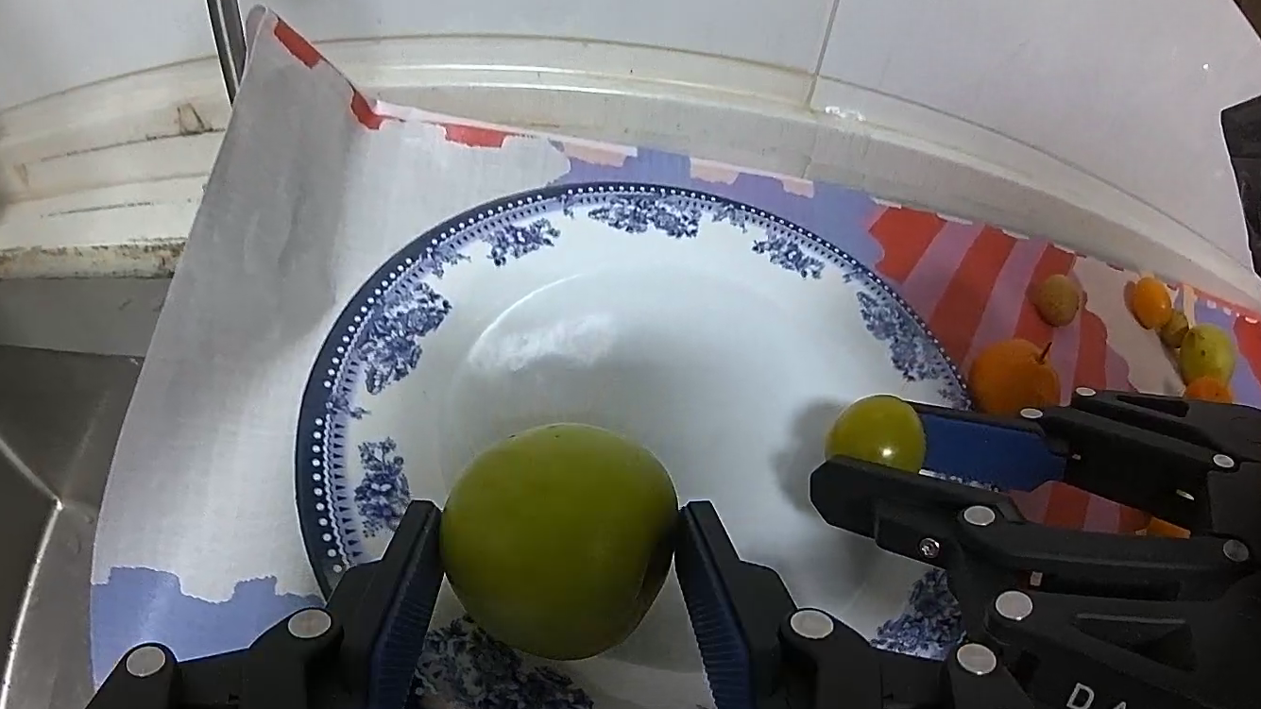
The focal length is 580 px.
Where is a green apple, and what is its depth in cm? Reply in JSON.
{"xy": [557, 519], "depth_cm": 9.6}
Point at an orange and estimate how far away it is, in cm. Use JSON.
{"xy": [1014, 375], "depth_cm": 15.8}
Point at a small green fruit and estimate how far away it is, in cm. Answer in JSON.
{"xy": [877, 430], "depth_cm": 13.9}
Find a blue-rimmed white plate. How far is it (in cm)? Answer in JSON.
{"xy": [694, 324], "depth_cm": 19.6}
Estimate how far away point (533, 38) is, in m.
0.225
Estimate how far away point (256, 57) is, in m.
0.140
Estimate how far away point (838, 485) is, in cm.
12.9
